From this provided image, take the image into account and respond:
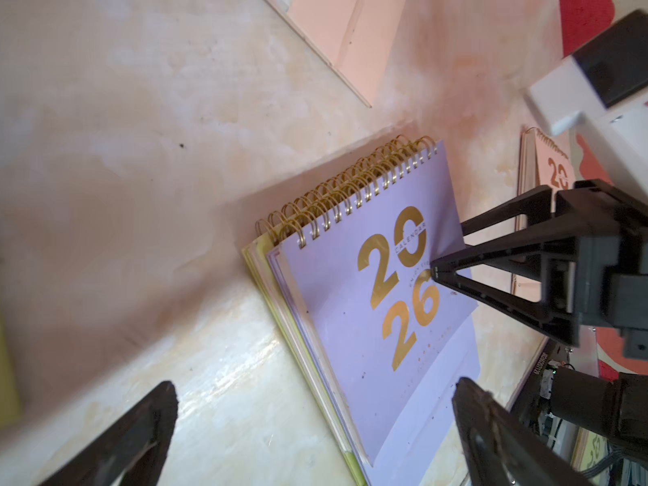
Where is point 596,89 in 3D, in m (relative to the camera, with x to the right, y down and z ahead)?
(0.120, -0.064, 0.125)

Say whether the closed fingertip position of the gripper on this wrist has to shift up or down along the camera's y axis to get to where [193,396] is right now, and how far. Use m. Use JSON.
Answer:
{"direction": "down", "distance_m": 0.018}

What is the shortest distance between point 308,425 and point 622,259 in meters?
0.182

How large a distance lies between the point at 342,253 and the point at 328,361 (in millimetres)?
53

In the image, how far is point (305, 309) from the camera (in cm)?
13.2

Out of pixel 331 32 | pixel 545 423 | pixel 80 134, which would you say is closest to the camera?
pixel 80 134

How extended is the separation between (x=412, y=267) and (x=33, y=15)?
0.207 meters

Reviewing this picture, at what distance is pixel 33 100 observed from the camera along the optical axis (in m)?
0.088

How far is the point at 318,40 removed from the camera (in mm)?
156

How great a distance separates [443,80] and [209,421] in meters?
0.288

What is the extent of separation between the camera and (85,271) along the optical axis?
0.325 ft

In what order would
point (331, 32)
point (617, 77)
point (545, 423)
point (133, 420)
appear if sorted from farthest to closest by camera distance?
point (545, 423)
point (331, 32)
point (617, 77)
point (133, 420)

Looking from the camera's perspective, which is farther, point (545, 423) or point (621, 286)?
point (545, 423)

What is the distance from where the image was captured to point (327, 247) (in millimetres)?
139

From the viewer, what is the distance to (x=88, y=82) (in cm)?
9.7

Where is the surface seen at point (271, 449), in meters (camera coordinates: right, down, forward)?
(-0.029, 0.107, 0.151)

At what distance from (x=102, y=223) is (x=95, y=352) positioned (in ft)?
0.154

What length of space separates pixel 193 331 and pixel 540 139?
42.9cm

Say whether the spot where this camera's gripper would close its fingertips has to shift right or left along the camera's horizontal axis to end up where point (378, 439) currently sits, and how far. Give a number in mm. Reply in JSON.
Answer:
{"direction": "right", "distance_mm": 38}

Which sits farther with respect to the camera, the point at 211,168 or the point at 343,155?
the point at 343,155

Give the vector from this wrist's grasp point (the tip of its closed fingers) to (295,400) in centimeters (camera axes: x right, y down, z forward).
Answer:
(-1.2, 3.7, 6.2)

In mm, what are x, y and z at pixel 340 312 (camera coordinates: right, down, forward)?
(8, 34, 145)

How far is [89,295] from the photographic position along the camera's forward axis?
0.100 meters

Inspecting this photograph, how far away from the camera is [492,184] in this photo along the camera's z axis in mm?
302

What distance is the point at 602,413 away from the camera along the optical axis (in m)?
0.345

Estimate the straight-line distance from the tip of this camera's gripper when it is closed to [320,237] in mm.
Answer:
65
